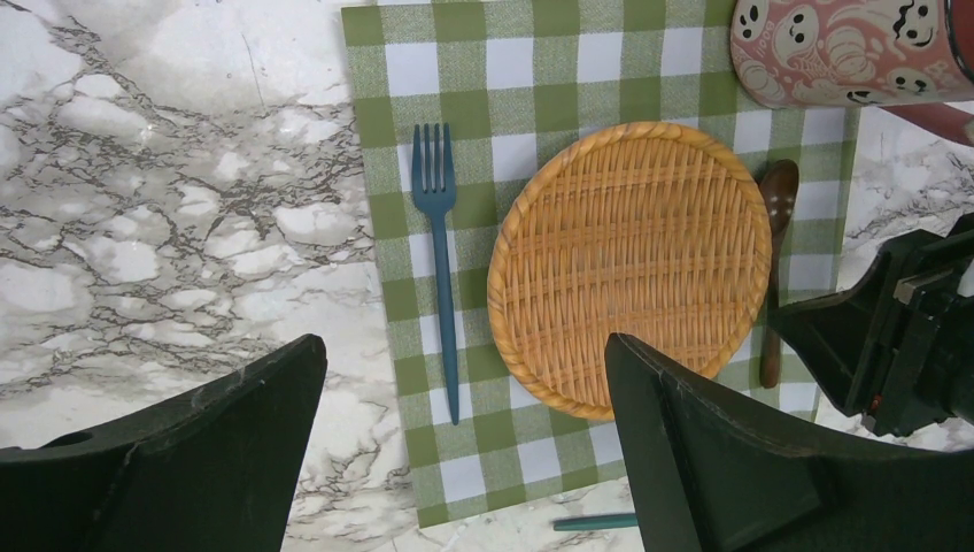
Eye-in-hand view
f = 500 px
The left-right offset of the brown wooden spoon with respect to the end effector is 18.4 cm right.
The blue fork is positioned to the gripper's left.
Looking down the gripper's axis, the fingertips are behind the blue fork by 12.9 cm.
